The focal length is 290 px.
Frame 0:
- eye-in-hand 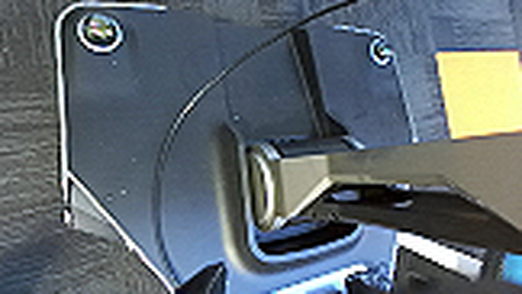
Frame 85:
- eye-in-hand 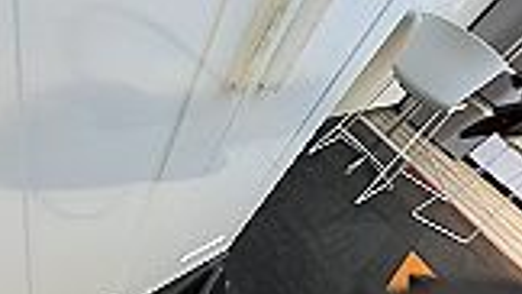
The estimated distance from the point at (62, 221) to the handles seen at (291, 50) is 43.5cm.
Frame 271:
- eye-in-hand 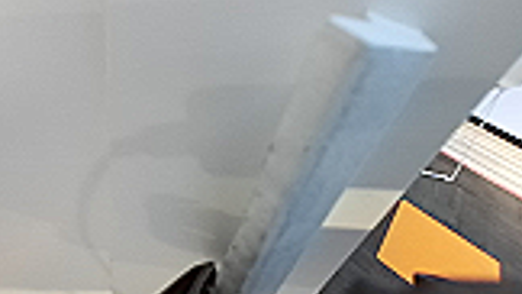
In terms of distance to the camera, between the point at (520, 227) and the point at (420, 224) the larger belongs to the point at (520, 227).
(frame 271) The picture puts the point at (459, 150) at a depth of 276.5cm.
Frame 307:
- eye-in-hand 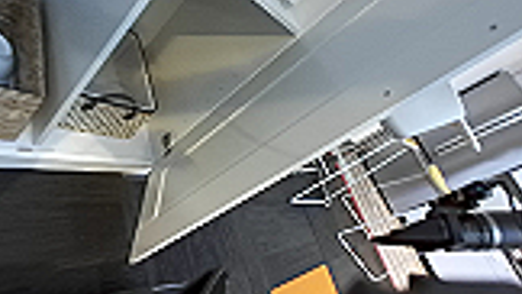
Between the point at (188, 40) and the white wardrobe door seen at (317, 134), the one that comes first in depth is the white wardrobe door seen at (317, 134).
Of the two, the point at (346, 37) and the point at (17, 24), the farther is the point at (17, 24).
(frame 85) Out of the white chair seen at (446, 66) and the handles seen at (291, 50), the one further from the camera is the white chair.
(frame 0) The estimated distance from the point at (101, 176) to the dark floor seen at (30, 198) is 32.8cm.
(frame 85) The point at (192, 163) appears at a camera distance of 55.5cm.
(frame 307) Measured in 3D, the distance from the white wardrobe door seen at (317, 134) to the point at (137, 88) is 79.5cm.
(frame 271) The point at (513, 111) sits 315.4cm from the camera.
